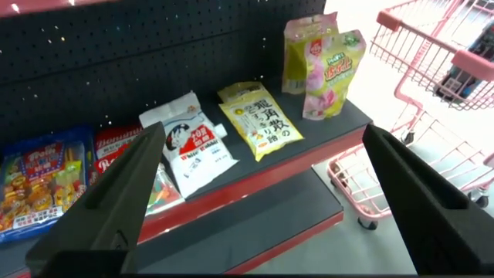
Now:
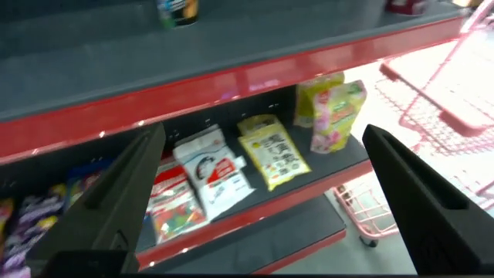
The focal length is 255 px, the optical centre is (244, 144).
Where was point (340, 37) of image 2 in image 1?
out of view
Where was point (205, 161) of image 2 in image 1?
[178, 129]
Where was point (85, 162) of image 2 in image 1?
[28, 136]
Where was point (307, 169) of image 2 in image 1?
[299, 136]
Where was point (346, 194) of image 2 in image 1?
[342, 175]
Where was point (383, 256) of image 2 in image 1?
[383, 240]
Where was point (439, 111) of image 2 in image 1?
[452, 54]
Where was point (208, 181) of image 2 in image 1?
[181, 151]
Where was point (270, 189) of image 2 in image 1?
[257, 159]
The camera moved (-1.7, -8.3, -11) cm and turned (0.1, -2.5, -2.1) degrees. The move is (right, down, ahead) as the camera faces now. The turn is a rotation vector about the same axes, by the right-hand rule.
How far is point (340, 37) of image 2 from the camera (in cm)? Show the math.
Match in image 1: out of view, so can't triangulate
Depth: about 36.8 cm
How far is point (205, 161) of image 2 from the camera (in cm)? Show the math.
Match in image 1: (178, 129)
Lens distortion: small
With the camera's turn undone = (178, 129) rotated by (-0.1, 2.5, 2.1) degrees = (190, 127)
Disparity in y = 127 - 161 = -34 px
Pixels from centre = 127 - 144 = -17 px
Depth = (focal length * move down - pixels from centre * move ahead) / disparity = (255 * (-8.3) - (-17) * (-11)) / (-34) = (-2116.5 - 187) / (-34) = -2303.5 / (-34) = 67.8 cm
